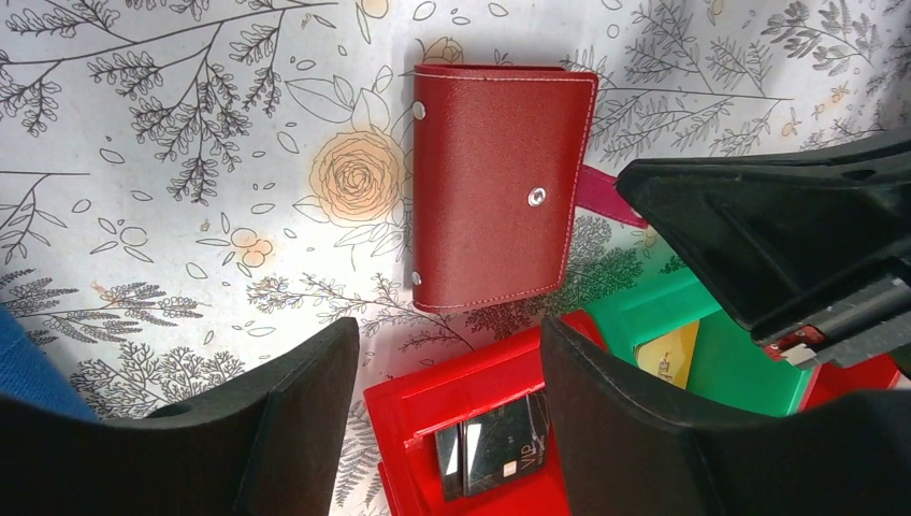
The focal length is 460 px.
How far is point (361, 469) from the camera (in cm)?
26.9
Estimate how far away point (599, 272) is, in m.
0.27
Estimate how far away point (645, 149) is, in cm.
24.5
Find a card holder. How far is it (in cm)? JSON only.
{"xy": [501, 115], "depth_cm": 17.9}
